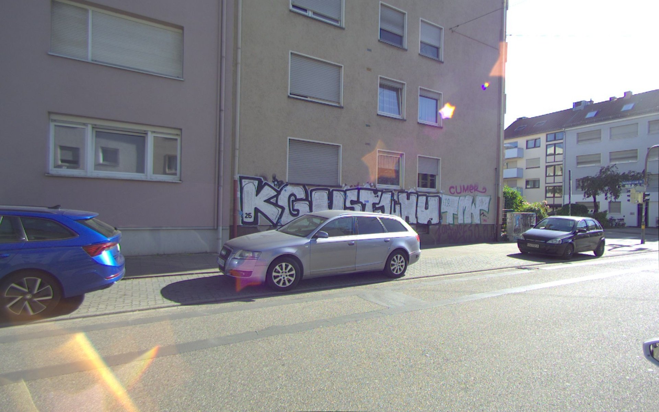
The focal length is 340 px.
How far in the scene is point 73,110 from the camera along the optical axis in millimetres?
8221

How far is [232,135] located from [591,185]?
1464 inches

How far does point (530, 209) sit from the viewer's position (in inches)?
717

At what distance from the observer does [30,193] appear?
310 inches

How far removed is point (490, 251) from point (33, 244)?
12445mm

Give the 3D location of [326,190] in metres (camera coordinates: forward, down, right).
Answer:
(11.95, -0.61, -0.19)

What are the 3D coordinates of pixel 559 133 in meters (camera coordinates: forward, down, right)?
(47.13, -10.09, 31.68)

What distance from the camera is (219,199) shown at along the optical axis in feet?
32.6

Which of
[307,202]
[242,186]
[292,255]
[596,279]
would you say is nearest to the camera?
[292,255]

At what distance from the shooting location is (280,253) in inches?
261

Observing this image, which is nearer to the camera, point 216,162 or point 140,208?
point 140,208

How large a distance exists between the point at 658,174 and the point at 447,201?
36.8 metres

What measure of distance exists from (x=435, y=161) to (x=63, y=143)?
14154mm

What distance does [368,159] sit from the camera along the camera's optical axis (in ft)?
42.0

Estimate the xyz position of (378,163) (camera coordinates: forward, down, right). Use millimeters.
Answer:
(13309, -1689, 1824)

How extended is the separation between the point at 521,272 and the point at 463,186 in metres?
7.57

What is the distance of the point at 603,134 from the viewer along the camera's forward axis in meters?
40.5

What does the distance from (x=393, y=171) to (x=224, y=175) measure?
737 cm

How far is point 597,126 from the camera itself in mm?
41097

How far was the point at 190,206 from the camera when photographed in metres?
9.63

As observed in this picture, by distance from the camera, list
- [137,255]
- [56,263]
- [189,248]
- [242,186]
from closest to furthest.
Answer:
1. [56,263]
2. [137,255]
3. [189,248]
4. [242,186]

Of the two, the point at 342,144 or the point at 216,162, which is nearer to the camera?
the point at 216,162

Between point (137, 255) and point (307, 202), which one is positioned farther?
point (307, 202)
